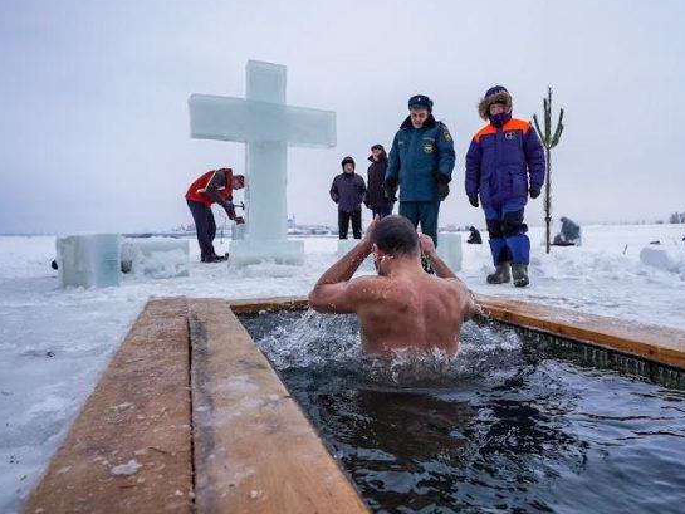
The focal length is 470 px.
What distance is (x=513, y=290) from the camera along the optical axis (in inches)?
200

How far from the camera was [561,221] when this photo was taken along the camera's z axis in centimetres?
2038

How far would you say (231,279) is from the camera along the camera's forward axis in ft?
22.1

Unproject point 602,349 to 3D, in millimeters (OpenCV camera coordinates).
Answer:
(1402, 501, 2459)

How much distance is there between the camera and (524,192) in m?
5.33

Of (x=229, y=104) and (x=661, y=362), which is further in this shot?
(x=229, y=104)

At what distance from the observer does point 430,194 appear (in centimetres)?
543

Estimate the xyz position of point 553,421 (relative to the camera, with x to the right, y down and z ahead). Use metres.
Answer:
(0.75, 0.59, 1.63)

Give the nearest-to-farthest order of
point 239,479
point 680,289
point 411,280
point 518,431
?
point 239,479 < point 518,431 < point 411,280 < point 680,289

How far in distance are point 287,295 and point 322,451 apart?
3.53 m

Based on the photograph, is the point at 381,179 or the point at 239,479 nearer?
the point at 239,479

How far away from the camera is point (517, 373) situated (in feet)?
7.49

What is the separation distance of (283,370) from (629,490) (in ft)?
5.56

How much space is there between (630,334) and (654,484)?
1375 mm

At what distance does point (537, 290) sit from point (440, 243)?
2441 mm

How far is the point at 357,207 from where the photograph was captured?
9975 mm

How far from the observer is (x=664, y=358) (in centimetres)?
211

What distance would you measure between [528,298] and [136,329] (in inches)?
136

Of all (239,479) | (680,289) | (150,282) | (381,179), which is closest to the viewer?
(239,479)

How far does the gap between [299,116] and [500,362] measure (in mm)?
6148

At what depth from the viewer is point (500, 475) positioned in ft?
4.10

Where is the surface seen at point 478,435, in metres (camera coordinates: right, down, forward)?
(0.45, 0.59, 1.52)

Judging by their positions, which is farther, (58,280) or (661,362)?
(58,280)
